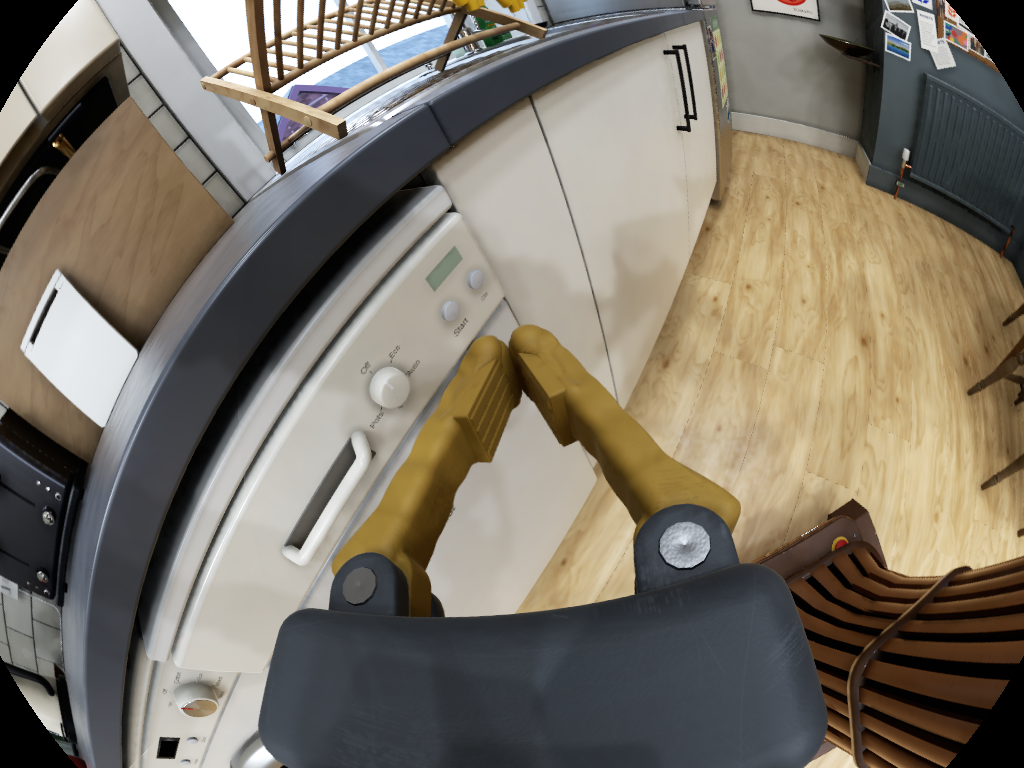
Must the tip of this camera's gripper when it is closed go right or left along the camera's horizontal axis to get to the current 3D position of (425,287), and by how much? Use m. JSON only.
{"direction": "left", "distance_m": 0.063}

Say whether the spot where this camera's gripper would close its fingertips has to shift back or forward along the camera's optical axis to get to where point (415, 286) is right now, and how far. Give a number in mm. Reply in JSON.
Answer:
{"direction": "forward", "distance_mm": 95}

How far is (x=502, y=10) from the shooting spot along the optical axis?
0.78 meters

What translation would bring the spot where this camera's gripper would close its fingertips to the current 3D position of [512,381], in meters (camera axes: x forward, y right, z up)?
(-0.008, -0.001, -0.008)

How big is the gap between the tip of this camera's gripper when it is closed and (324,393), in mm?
137

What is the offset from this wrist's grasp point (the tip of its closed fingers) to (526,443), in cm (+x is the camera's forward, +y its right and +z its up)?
(31.0, 1.7, -8.6)

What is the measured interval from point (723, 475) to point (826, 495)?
0.32m

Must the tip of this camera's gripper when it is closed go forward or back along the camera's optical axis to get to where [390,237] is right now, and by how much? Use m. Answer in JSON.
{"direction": "forward", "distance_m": 0.071}

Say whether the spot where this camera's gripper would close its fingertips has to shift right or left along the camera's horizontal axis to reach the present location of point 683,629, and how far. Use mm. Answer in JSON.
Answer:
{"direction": "right", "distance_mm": 19}

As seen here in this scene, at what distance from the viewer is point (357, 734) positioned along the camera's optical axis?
0.087ft

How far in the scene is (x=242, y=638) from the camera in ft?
0.56

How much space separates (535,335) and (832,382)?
1.16 m

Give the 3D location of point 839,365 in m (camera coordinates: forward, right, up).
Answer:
(0.761, 1.038, 0.059)

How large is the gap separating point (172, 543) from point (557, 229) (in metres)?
0.46

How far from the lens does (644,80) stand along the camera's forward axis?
0.42 meters

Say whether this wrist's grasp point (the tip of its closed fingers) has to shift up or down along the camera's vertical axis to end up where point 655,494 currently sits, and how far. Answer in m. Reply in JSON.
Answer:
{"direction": "down", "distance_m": 0.031}

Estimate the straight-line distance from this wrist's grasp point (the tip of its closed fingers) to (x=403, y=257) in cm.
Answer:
14.6

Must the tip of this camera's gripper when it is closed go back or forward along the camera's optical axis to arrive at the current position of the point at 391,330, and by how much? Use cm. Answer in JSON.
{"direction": "forward", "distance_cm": 9.1}

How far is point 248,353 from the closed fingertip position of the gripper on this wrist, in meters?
0.14

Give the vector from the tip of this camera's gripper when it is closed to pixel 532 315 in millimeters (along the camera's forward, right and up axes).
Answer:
(249, 22, 67)
